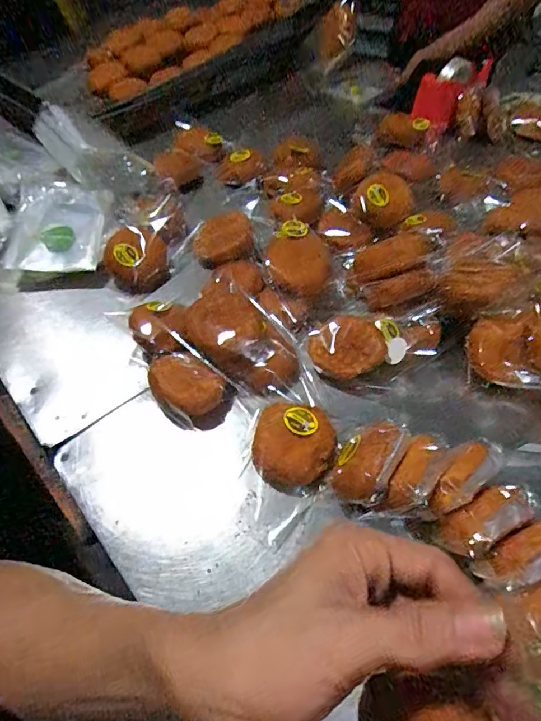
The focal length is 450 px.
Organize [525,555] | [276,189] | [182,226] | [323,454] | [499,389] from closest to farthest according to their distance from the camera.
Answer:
1. [525,555]
2. [323,454]
3. [499,389]
4. [182,226]
5. [276,189]

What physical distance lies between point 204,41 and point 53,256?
0.609 metres

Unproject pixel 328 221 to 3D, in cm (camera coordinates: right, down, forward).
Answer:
(9.8, -23.5, 75.3)

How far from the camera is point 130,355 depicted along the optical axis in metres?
0.617

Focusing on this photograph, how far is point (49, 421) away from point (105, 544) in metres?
0.192

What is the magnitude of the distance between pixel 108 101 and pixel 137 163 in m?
0.447

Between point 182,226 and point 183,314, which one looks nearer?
point 183,314

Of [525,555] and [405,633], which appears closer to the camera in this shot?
[405,633]

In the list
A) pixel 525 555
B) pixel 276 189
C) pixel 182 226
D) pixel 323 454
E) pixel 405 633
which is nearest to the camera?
pixel 405 633

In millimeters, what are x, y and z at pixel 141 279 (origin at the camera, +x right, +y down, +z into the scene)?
(-206, -130, 713)

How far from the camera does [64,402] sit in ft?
1.956

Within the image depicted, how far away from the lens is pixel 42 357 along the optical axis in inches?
25.82

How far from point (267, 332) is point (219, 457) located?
0.540 ft

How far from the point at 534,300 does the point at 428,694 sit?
50.7 centimetres

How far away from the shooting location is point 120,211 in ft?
2.492

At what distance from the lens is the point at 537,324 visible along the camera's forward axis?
547 mm

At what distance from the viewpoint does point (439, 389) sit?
1.914ft

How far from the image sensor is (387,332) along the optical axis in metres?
0.601

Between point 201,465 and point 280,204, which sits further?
point 280,204

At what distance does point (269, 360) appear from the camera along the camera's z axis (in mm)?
570

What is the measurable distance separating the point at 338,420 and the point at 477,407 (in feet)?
0.608

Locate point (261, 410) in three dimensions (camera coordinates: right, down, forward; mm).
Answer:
(-11, 63, 563)

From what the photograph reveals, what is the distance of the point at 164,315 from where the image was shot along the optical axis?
0.608m
